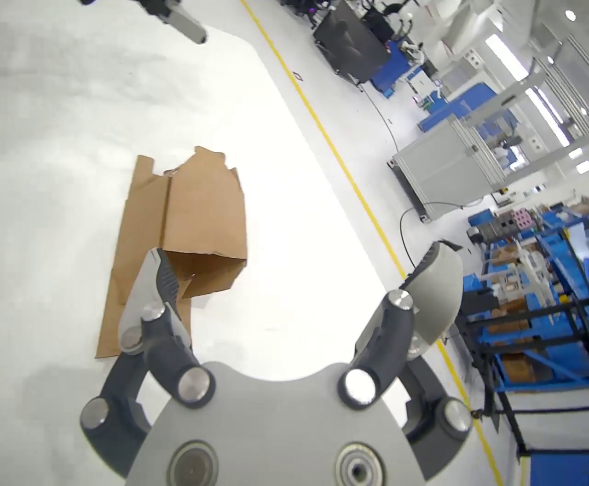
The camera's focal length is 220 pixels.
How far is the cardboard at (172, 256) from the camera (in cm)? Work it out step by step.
True size ≈ 13.4 cm
Endpoints: (116, 245), (240, 271)
Size in the image = √((240 − 116)² + (271 − 245)²) = 127 px
Depth = focal length × true size ÷ size in the image = 220 × 13.4 ÷ 127 = 23.2 cm
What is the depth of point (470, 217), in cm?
474.5
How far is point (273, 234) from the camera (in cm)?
36.3
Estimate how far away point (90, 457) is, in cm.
16.3
